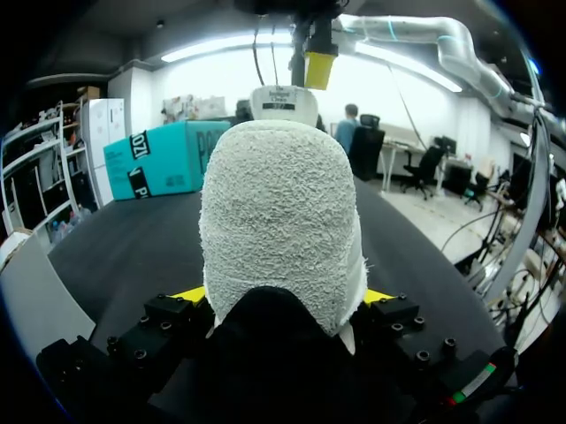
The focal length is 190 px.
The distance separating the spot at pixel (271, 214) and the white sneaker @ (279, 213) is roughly 0.3 centimeters.
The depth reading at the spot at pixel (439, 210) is 206.9 centimeters.
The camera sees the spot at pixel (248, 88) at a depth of 250.7 centimeters.
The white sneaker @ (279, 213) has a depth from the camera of 6.6 centimeters.
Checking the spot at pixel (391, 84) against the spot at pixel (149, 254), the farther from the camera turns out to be the spot at pixel (391, 84).
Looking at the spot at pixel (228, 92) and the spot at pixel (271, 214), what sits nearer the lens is the spot at pixel (271, 214).
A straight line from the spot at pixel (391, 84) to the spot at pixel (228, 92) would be 293.9 centimeters long.
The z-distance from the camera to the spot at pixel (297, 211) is 6.6 centimeters.
